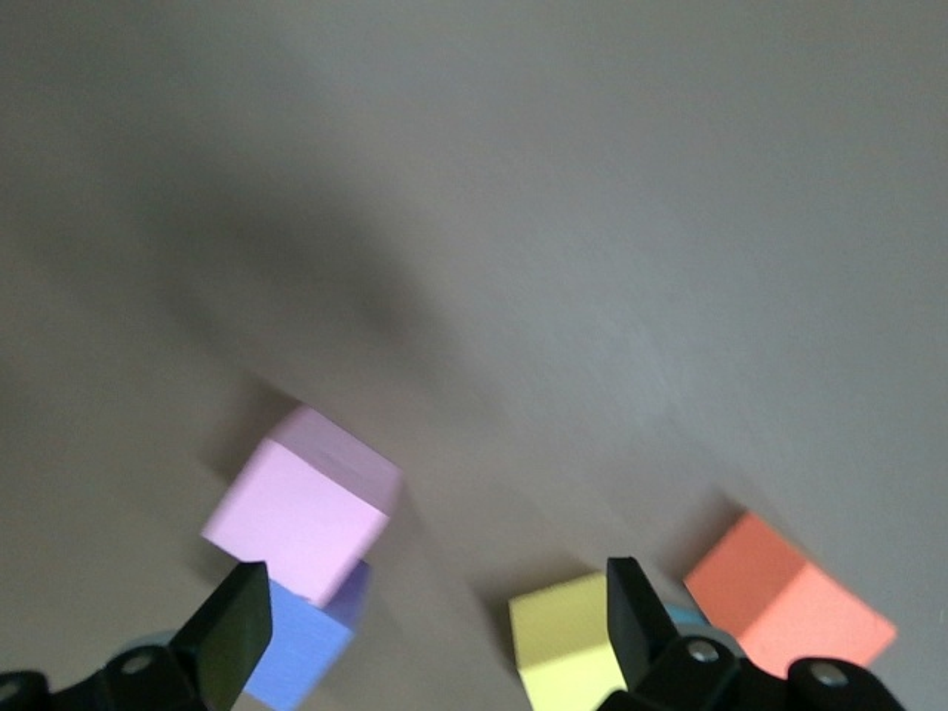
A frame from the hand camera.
Input: Okay so which is closer to the fingers, the blue block at pixel x=311, y=636 or the orange block at pixel x=756, y=585?
Output: The blue block
Input: Work out how far left or right the end pink block at pixel x=314, y=495 is from the claw. A rough figure will do.
Output: Left: 6 cm
Input: How far forward until the jaws are level with the end pink block at pixel x=314, y=495? A rough figure will do.
Output: 9 cm
